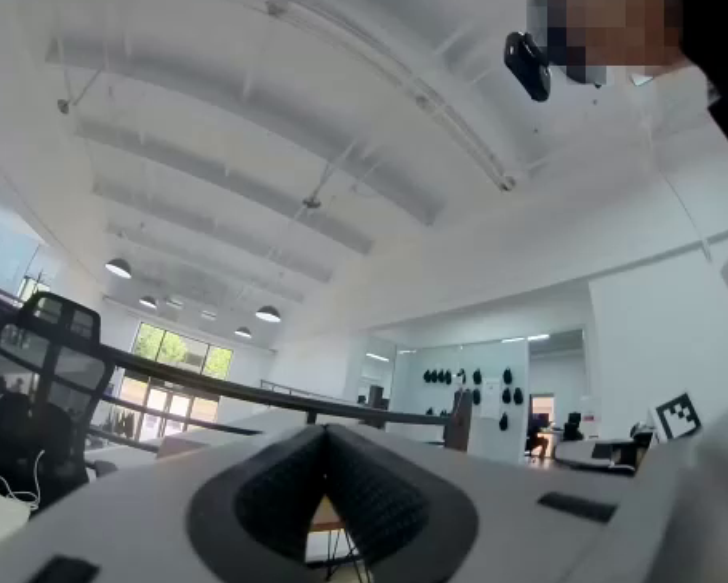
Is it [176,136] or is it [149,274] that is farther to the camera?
[149,274]

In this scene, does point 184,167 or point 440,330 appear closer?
point 184,167

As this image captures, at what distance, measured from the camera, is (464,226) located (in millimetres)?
3021

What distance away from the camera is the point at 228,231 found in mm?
4389

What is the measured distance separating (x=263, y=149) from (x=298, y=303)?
4272mm

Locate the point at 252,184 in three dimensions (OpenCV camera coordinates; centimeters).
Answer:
(-172.2, -172.9, 339.2)

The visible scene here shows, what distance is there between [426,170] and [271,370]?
628.5 cm

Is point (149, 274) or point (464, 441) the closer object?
point (464, 441)

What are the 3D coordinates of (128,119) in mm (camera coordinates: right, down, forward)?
(-3148, -2550, 1991)

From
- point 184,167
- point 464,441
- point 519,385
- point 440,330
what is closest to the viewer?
point 464,441

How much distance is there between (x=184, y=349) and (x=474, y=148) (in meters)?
7.54

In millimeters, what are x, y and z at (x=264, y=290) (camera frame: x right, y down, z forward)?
(-2590, -40, 5945)

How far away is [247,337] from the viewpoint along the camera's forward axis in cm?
627.8

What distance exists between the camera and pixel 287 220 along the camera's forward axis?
4.04 metres

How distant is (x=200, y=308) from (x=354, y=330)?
4.76 m

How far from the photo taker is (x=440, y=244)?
3258 millimetres

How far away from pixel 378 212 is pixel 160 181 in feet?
12.62

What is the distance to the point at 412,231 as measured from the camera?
389.3cm

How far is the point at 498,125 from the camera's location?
1.94 meters

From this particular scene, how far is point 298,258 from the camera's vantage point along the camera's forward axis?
5.22 metres

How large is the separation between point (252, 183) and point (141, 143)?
1.95 meters

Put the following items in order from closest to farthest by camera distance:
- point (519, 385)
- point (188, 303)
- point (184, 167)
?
point (184, 167) → point (519, 385) → point (188, 303)

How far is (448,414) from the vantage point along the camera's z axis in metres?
4.18
